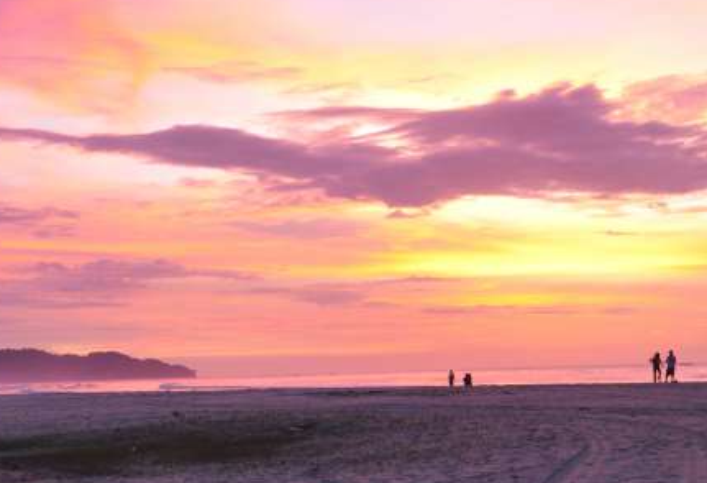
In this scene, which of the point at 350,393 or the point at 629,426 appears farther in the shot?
the point at 350,393

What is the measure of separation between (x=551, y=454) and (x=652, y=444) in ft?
10.1

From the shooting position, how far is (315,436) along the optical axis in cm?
3005

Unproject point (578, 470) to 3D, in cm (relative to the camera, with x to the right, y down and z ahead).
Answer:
(418, 430, 1897)

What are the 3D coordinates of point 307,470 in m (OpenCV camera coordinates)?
(-0.99, 4.98, 21.43)

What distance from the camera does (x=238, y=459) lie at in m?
24.3

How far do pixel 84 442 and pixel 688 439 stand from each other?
55.8 feet

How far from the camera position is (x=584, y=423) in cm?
3148

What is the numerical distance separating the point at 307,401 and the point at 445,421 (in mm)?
18345

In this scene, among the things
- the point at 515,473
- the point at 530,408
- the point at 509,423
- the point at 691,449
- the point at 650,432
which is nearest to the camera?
the point at 515,473

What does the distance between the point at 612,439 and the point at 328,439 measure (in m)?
7.96

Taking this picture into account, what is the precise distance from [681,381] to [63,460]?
46386 millimetres

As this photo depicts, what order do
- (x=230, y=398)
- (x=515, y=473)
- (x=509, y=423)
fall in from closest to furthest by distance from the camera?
(x=515, y=473), (x=509, y=423), (x=230, y=398)

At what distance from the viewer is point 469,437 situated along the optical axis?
90.1ft

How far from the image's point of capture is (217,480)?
20211 mm

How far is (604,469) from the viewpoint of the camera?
19042 mm

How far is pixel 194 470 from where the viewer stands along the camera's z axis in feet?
72.9

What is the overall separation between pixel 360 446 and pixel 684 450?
839 centimetres

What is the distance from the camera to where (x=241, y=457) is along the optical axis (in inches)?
968

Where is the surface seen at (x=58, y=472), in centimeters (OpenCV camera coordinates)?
(-702, 548, 2280)

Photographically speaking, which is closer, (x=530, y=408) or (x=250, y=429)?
(x=250, y=429)

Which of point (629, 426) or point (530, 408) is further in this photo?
point (530, 408)

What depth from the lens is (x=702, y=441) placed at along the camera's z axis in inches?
940
